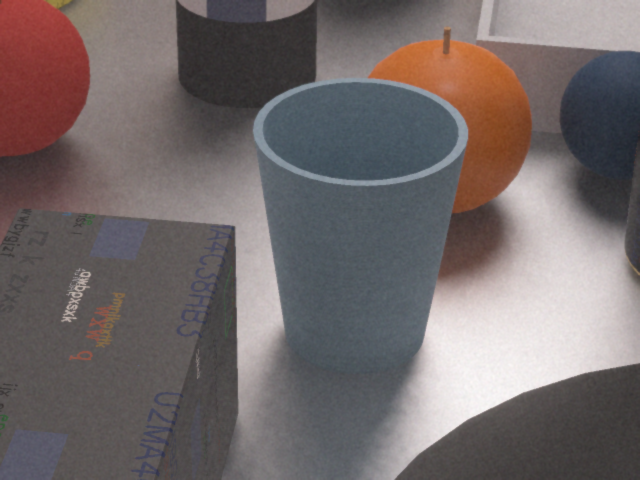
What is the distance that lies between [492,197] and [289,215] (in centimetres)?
12.7

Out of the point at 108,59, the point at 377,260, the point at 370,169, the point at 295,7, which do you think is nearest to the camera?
the point at 377,260

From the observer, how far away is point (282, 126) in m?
0.591

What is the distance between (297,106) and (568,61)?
0.164m

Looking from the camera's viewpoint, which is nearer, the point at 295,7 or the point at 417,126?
the point at 417,126

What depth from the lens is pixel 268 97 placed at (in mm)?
747

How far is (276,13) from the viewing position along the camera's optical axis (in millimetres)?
727

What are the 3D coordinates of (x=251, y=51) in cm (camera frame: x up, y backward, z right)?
(7.8, -73.3, -2.8)

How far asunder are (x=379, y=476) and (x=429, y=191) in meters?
0.090

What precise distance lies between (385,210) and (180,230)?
65mm

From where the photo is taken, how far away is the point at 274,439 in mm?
568

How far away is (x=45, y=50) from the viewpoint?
0.680 metres

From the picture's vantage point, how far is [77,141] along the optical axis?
2.372ft

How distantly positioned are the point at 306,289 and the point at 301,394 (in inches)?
1.42

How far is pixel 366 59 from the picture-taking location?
0.786 meters

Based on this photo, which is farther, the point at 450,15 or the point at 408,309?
the point at 450,15

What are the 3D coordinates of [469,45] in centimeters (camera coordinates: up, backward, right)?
(7.3, -66.6, 5.6)

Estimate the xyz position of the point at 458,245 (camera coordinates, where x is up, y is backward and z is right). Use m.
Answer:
(-0.002, -0.663, 0.052)

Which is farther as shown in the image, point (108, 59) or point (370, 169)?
point (108, 59)

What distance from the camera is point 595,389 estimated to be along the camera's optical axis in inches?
22.36

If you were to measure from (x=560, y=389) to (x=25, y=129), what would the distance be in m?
0.241

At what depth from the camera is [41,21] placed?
68.5 cm

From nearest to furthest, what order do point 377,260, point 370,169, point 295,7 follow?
point 377,260 < point 370,169 < point 295,7
